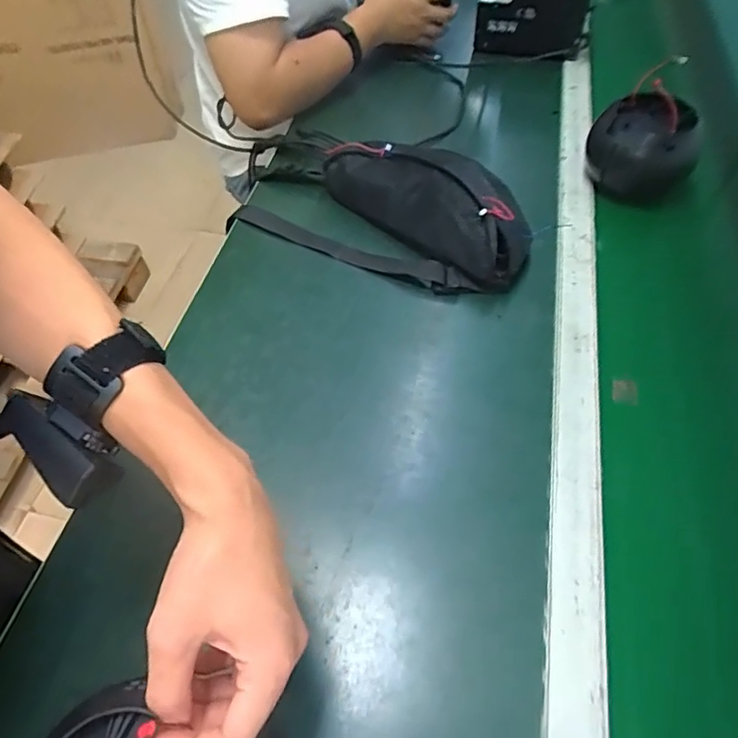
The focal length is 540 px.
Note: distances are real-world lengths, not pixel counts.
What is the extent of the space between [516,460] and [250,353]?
281 mm

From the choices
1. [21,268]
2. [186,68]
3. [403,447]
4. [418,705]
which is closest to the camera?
[21,268]

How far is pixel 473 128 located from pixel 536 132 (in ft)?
0.39

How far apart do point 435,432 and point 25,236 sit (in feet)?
1.15

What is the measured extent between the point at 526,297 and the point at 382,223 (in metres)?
0.20

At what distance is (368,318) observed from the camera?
587 millimetres

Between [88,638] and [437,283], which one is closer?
[88,638]

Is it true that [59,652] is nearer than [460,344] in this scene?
Yes

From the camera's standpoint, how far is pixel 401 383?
531mm

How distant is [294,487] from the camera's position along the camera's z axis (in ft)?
1.55

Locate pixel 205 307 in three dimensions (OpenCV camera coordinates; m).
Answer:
(-0.174, -0.066, 0.574)

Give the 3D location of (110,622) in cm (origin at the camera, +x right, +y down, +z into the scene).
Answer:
(-19.6, 19.3, 41.1)

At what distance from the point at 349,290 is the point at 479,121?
19.09 inches

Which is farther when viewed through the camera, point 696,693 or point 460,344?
point 696,693

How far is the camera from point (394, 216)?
65.1 cm

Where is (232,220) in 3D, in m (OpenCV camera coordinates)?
(-0.177, -0.192, 0.700)

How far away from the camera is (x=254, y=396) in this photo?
0.53 meters

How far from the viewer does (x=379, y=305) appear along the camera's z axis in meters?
0.60

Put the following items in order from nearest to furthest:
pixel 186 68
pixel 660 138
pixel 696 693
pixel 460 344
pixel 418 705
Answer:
pixel 418 705
pixel 460 344
pixel 660 138
pixel 696 693
pixel 186 68

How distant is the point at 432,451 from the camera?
0.49 metres

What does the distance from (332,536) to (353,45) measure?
28.96 inches

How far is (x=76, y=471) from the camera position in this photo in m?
0.29

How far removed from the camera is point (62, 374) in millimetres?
276
